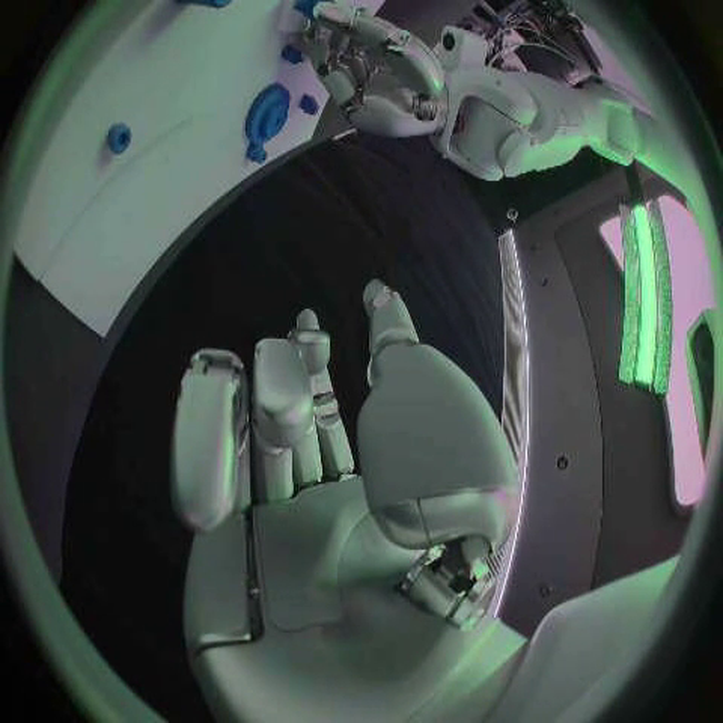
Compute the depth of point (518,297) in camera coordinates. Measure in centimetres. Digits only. 166.9
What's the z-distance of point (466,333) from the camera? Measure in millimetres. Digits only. 1126
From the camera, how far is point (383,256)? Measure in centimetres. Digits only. 81.7
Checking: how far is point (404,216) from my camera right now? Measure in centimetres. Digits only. 95.3
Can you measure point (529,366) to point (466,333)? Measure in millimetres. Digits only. 911
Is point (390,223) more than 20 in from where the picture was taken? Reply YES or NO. YES
